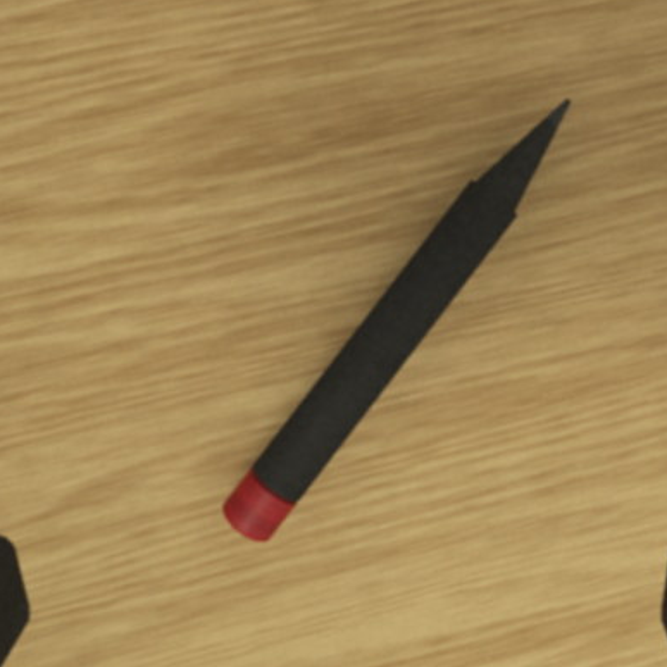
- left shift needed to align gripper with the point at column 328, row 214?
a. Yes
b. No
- a
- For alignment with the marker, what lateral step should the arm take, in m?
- Right 0.005 m.
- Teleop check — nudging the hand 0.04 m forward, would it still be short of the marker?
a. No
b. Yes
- b
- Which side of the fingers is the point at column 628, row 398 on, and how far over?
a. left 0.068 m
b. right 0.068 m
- b
